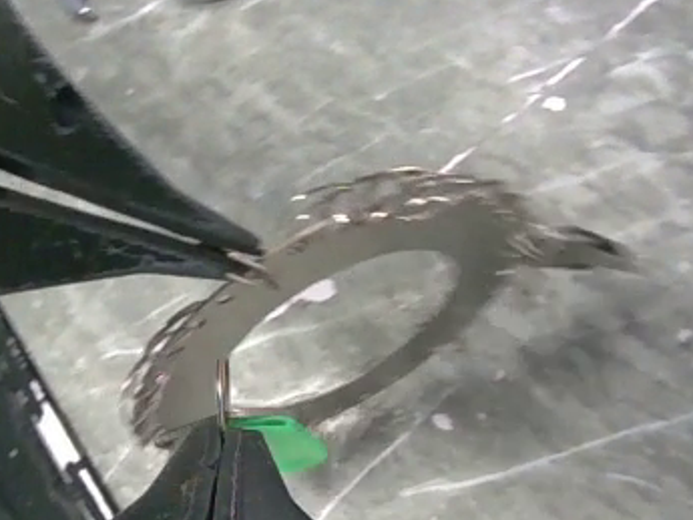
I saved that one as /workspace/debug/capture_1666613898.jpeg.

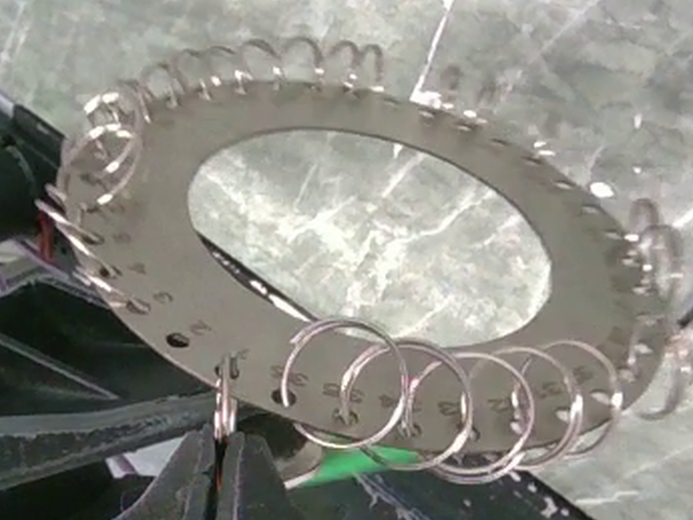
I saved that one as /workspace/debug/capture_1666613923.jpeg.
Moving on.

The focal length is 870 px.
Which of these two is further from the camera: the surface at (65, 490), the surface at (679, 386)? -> the surface at (679, 386)
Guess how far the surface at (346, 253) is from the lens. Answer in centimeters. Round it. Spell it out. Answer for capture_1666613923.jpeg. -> forty-two centimetres
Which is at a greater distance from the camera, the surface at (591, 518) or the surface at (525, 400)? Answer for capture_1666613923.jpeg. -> the surface at (591, 518)
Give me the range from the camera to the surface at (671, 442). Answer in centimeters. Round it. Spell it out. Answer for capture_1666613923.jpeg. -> thirty-five centimetres
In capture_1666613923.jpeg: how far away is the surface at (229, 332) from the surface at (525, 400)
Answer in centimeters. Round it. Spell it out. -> six centimetres
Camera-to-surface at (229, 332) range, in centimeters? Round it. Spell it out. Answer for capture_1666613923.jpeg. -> sixteen centimetres
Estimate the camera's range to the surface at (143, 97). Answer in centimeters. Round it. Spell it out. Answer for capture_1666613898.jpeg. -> forty-four centimetres
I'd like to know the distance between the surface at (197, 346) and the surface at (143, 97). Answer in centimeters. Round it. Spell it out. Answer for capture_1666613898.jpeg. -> twenty-four centimetres
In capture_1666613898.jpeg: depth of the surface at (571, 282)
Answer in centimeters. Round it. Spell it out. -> thirty-five centimetres
